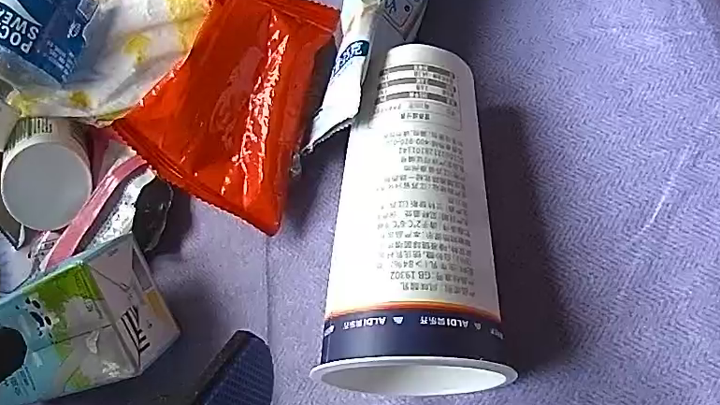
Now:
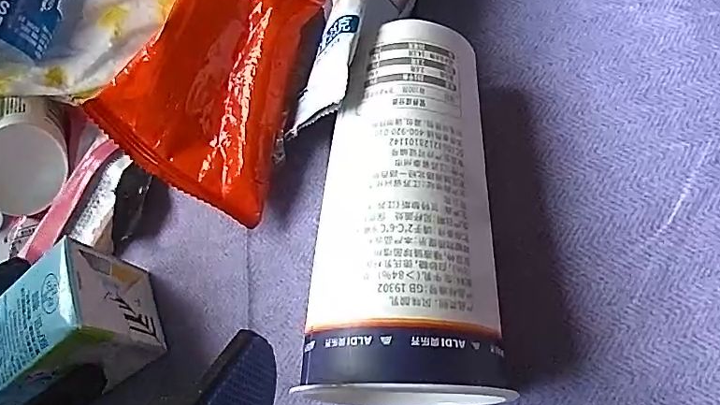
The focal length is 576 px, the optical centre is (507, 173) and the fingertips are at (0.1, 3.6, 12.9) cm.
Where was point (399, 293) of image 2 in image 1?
[409, 279]
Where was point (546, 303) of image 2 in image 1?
[540, 297]
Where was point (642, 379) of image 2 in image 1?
[631, 363]
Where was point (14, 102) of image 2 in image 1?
[41, 122]
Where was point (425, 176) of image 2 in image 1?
[431, 179]
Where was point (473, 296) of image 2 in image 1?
[475, 283]
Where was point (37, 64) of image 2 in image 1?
[63, 87]
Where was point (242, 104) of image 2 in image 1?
[262, 122]
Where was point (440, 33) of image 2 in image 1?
[442, 56]
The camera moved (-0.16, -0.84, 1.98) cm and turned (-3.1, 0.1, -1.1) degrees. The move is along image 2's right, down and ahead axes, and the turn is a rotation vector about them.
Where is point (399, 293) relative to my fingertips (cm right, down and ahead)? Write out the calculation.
Same point in image 1: (409, 279)
Lens distortion: small
Without the rotation = (409, 279) rotated by (3.1, -0.1, 1.1) degrees = (407, 245)
Parallax in y = 245 - 293 = -48 px
Pixels from centre = 245 - 173 = 72 px
Depth = (focal length * move down - pixels from centre * move ahead) / parallax = (576 * (-0.84) - 72 * 1.98) / (-48) = (-483.84 - 142.56) / (-48) = -626.4 / (-48) = 13.0 cm
Right of the camera = (x - centre x) * depth / focal length = (399 - 507) * 13.0 / 576 = -2.4 cm
Down from the camera = (y - centre y) * depth / focal length = (293 - 173) * 13.0 / 576 = 2.7 cm
From the fingertips = (right, down, depth) - fingertips = (-2.4, 2.7, 13.0) - (0.1, 3.6, 12.9) = (-2.5, -0.9, 0.1) cm
Between the fingers? maybe
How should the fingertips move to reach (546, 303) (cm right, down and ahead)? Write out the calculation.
Same point in image 1: (540, 297)
Lens distortion: small
Without the rotation = (540, 297) rotated by (3.1, -0.1, 1.1) degrees = (537, 265)
Parallax in y = 265 - 303 = -38 px
Pixels from centre = 265 - 173 = 92 px
Depth = (focal length * move down - pixels from centre * move ahead) / parallax = (576 * (-0.84) - 92 * 1.98) / (-38) = (-483.84 - 182.16) / (-38) = -666 / (-38) = 17.5 cm
Right of the camera = (x - centre x) * depth / focal length = (546 - 507) * 17.5 / 576 = 1.2 cm
Down from the camera = (y - centre y) * depth / focal length = (303 - 173) * 17.5 / 576 = 3.9 cm
From the fingertips = (right, down, depth) - fingertips = (1.2, 3.9, 17.5) - (0.1, 3.6, 12.9) = (1.1, 0.3, 4.6) cm
Between the fingers? no
